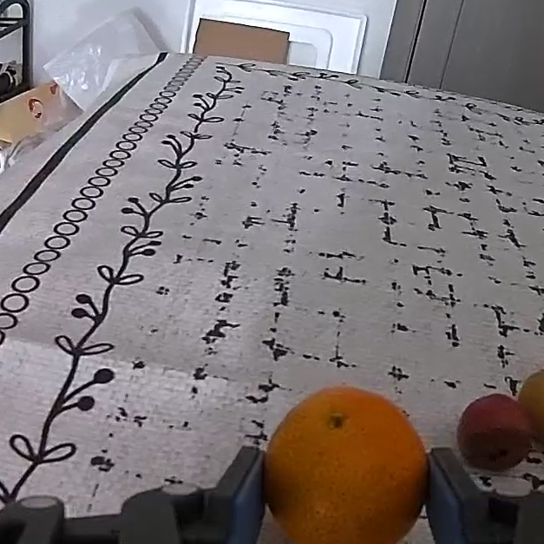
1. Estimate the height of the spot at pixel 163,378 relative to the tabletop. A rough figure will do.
approx. 0 centimeters
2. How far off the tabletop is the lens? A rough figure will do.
approx. 15 centimeters
